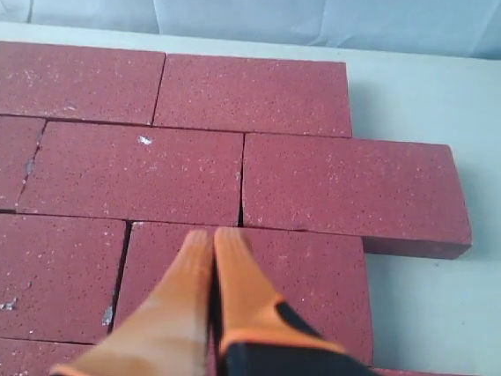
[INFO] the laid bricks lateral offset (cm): left by 9
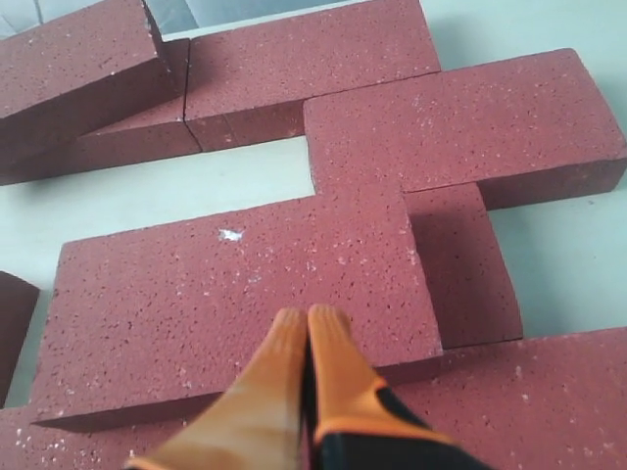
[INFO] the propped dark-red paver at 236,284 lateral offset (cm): left by 4
